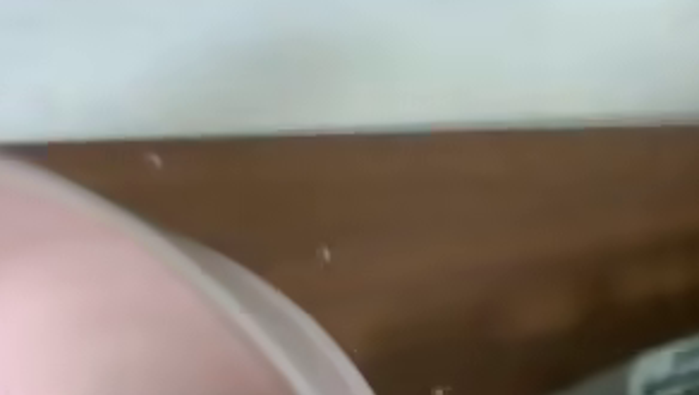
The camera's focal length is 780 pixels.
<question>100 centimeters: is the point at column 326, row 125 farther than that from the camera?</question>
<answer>no</answer>
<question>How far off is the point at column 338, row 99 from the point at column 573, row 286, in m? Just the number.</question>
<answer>0.20</answer>
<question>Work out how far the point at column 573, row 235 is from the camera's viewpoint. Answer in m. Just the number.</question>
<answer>0.55</answer>
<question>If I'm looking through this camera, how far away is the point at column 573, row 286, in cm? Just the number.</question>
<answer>52</answer>
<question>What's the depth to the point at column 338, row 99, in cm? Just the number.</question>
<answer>49</answer>
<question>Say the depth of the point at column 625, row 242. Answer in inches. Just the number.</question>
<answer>22</answer>
